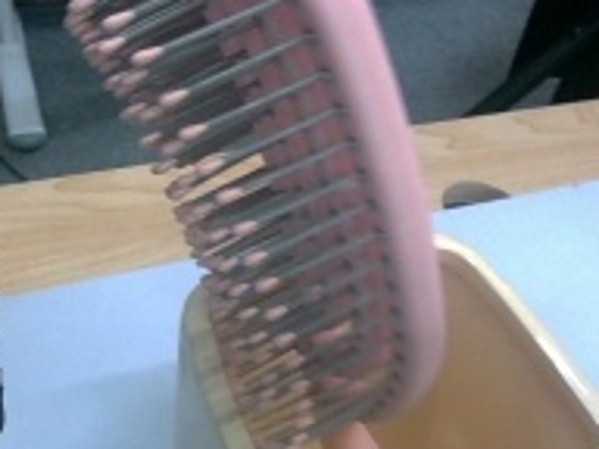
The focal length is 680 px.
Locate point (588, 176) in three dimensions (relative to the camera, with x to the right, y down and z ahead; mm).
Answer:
(185, -30, 448)

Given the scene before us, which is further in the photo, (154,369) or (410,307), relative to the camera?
(154,369)

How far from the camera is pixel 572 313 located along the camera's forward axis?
1.076 ft

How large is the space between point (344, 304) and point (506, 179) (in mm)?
356

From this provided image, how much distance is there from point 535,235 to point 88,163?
3.531ft

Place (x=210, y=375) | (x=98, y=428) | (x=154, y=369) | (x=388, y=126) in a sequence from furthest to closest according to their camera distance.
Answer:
(x=154, y=369), (x=98, y=428), (x=210, y=375), (x=388, y=126)

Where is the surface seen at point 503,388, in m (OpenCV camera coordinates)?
(0.052, 0.042, 0.174)

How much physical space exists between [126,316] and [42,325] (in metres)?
0.035

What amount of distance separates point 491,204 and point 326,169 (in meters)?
0.311

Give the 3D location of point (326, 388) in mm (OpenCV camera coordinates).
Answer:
(4, 27, 112)

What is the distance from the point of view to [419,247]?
0.092 metres

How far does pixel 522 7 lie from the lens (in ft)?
6.782

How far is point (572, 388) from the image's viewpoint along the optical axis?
152 mm

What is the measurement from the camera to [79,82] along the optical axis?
4.860 feet

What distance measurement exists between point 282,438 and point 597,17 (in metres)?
1.381

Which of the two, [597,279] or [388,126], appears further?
[597,279]

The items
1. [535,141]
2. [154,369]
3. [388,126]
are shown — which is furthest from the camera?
[535,141]

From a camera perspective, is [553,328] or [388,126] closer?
[388,126]

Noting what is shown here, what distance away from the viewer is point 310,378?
0.111 metres

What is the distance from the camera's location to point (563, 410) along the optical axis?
6.08 inches

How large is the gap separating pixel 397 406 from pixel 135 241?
25.0cm

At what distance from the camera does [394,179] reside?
0.086 metres

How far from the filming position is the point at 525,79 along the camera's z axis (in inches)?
52.82
